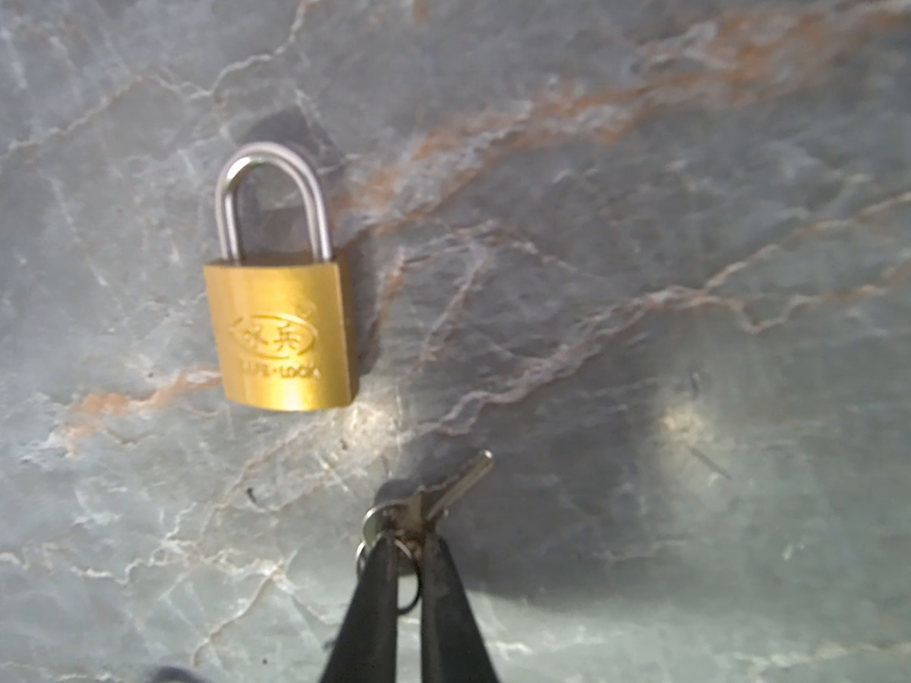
Left or right of the gripper: the brass padlock at <280, 337>? Left, no doubt.
How far does the arm still need to advance before the fingertips are even with the brass padlock at <280, 337>? 0.6 cm.
In this image, how far are the gripper's fingertips from the key at <446, 489>? Distance is 1.8 cm.
Which one, up or down in the camera frame, makes the tool point straight at the brass padlock at <280, 337>? Up, as the camera sees it.
